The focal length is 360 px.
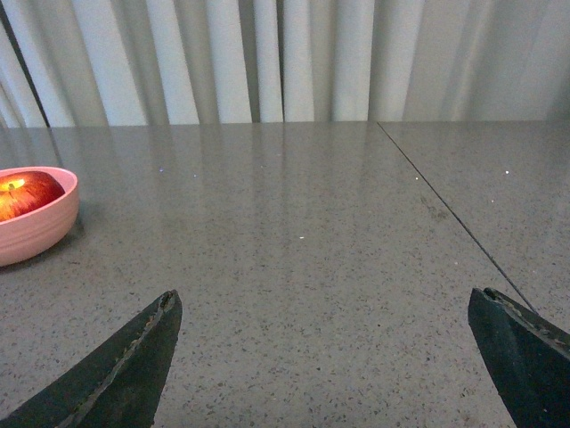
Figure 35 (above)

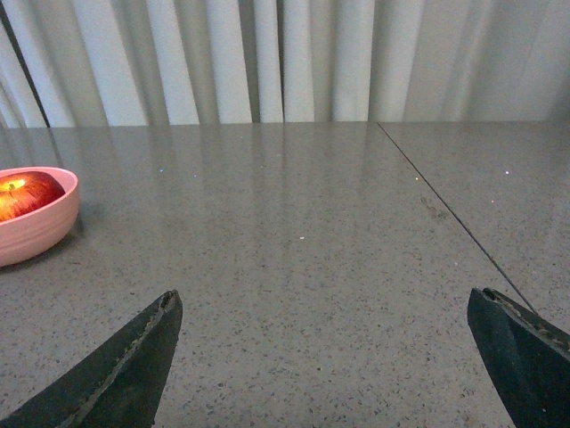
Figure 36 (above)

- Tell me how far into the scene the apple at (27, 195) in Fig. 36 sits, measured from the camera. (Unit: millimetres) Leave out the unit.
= 321
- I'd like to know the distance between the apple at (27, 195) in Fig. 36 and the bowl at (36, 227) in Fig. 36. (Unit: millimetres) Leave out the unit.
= 53
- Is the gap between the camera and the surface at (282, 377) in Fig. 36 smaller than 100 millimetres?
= No
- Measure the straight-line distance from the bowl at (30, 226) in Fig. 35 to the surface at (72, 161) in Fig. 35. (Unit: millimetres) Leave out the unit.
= 303
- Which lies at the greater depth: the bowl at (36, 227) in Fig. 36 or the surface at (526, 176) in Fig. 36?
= surface at (526, 176) in Fig. 36
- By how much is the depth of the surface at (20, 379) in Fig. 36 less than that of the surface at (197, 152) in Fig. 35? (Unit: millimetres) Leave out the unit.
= 353
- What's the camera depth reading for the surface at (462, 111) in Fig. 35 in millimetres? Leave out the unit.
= 740
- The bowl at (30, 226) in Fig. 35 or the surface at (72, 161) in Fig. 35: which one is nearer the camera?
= bowl at (30, 226) in Fig. 35
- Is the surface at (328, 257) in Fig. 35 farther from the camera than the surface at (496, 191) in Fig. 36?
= No
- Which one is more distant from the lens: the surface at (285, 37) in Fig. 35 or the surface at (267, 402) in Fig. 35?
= surface at (285, 37) in Fig. 35
